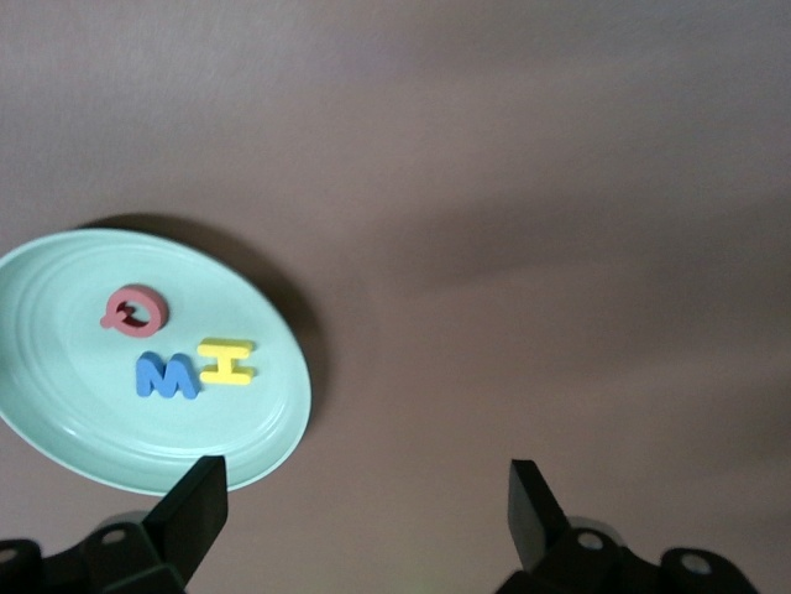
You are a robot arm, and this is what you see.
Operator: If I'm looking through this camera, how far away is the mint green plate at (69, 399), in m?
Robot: 0.316 m
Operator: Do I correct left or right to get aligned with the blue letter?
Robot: left
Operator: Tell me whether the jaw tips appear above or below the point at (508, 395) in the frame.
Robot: below
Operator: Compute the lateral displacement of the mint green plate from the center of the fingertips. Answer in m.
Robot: left by 0.210 m
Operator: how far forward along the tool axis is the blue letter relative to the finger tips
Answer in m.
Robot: 0.138 m
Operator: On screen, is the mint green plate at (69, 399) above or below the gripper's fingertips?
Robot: above
